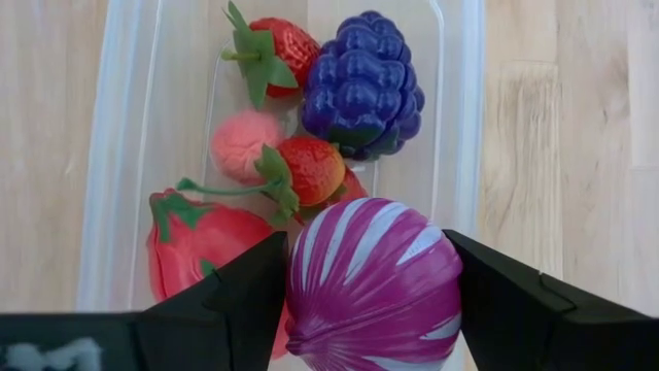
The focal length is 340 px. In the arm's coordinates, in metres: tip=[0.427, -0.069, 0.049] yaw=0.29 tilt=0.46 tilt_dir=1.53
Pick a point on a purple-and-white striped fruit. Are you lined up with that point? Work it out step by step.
Purple-and-white striped fruit: pixel (373, 278)
Spot straight below the gripper: (363, 245)
Error right in the picture ~ -0.006 m (measured in the arm's xy plane; from this camera angle, the point appears right of the landing spot)
Error up in the picture ~ -0.005 m
Picture right, in the arm's axes = (cos(yaw), sin(yaw)) = (cos(0.29), sin(0.29)) = (0.958, 0.286)
Picture up, in the arm's axes = (-sin(yaw), cos(yaw)) = (-0.286, 0.958)
Move = error right * picture right + error up * picture up = -0.006 * (0.958, 0.286) + (-0.005) * (-0.286, 0.958) = (-0.004, -0.007) m
Target = tip + move = (0.427, -0.069) + (-0.004, -0.007) = (0.423, -0.076) m
Distance to move = sqrt((-0.004)**2 + (-0.007)**2) = 0.008 m
Lined up (within 0.02 m)? 0.008 < 0.02, so yes
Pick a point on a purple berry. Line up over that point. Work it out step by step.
Purple berry: pixel (359, 88)
Spot straight below the gripper: (363, 245)
Error right in the picture ~ 0.000 m
Error up in the picture ~ 0.054 m
Picture right, in the arm's axes = (cos(yaw), sin(yaw)) = (cos(0.29), sin(0.29)) = (0.958, 0.286)
Picture up, in the arm's axes = (-sin(yaw), cos(yaw)) = (-0.286, 0.958)
Move = error right * picture right + error up * picture up = 0.000 * (0.958, 0.286) + 0.054 * (-0.286, 0.958) = (-0.015, 0.052) m
Target = tip + move = (0.427, -0.069) + (-0.015, 0.052) = (0.412, -0.017) m
Distance to move = sqrt((-0.015)**2 + 0.052**2) = 0.054 m
Lined up before the move (within 0.02 m)? 0.054 >= 0.02, so no
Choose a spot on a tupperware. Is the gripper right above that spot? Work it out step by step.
Tupperware: pixel (122, 155)
Spot straight below the gripper: (363, 245)
Error right in the picture ~ -0.096 m
Error up in the picture ~ 0.036 m
Picture right, in the arm's axes = (cos(yaw), sin(yaw)) = (cos(0.29), sin(0.29)) = (0.958, 0.286)
Picture up, in the arm's axes = (-sin(yaw), cos(yaw)) = (-0.286, 0.958)
Move = error right * picture right + error up * picture up = -0.096 * (0.958, 0.286) + 0.036 * (-0.286, 0.958) = (-0.102, 0.007) m
Target = tip + move = (0.427, -0.069) + (-0.102, 0.007) = (0.325, -0.062) m
Distance to move = sqrt((-0.102)**2 + 0.007**2) = 0.102 m
Lined up (within 0.02 m)? 0.102 >= 0.02, so no
